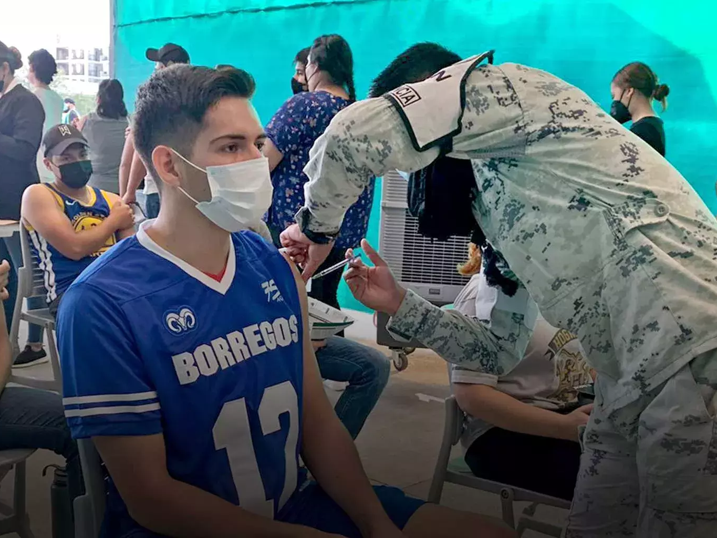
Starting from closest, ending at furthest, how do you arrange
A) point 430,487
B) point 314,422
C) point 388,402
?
point 314,422
point 430,487
point 388,402

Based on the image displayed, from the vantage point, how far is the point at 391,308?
1.44 metres

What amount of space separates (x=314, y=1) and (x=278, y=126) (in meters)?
2.23

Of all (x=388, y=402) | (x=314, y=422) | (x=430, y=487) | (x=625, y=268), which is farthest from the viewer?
(x=388, y=402)

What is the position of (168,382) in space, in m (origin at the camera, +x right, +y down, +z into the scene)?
(-0.29, 0.18, 1.19)

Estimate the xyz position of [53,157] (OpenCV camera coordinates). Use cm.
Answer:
(-111, -41, 276)

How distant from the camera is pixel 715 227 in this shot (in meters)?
1.18

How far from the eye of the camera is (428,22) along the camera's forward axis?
14.1 feet

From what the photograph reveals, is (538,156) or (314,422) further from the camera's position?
(314,422)

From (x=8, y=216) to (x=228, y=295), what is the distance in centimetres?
302

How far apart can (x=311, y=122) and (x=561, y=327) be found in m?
1.66

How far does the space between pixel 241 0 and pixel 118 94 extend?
108 cm

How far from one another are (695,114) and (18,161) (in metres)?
3.27

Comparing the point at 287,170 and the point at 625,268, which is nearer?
the point at 625,268

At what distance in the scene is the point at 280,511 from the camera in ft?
4.30

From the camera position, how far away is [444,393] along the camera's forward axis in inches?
141

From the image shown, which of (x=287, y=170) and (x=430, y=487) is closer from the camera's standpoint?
(x=430, y=487)

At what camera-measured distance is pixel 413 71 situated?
4.24ft

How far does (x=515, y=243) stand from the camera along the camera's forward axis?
122cm

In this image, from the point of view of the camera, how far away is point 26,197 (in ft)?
9.15

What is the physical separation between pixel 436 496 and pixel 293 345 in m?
0.76

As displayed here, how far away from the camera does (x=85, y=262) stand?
111 inches

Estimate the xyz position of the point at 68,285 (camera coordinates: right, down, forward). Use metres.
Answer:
(-1.08, 0.06, 2.82)
